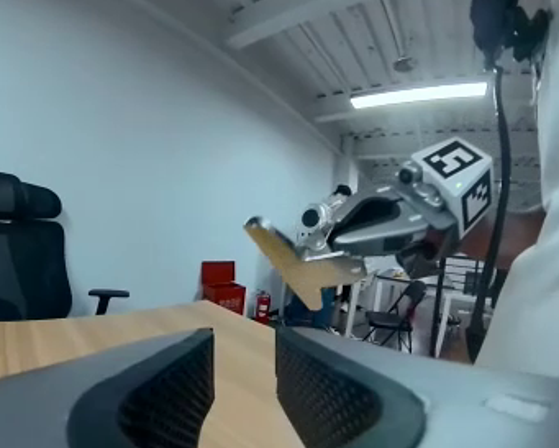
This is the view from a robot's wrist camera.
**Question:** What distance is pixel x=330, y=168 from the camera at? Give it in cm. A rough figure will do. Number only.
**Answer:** 306

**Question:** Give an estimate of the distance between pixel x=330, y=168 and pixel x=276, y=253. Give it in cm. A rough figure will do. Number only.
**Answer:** 300

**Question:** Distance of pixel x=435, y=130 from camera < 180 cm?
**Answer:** no

